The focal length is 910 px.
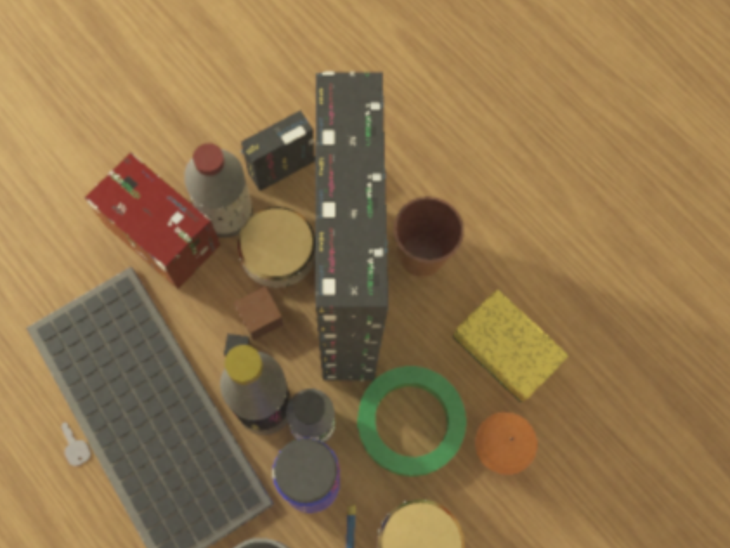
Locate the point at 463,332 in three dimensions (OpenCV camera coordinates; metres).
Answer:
(0.103, 0.061, 0.969)

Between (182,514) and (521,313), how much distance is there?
0.406 meters

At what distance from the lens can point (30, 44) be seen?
1088mm

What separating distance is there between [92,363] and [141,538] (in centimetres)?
18.8

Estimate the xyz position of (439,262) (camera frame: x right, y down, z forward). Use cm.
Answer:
(7.6, -1.1, 94.1)

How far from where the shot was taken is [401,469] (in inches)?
36.59

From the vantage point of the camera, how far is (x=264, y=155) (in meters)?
0.961

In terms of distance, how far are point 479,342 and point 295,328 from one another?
0.649ft

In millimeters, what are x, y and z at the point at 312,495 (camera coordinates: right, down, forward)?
(-46, 192, 794)

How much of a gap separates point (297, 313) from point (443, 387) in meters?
0.178

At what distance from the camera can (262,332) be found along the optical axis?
976 mm

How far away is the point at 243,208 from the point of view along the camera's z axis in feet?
3.201

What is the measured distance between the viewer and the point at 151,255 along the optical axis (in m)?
0.928

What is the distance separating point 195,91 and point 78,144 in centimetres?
14.9

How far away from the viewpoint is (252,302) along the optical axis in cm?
96.2

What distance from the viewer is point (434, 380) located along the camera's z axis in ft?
3.140

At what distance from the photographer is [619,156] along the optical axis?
1065mm
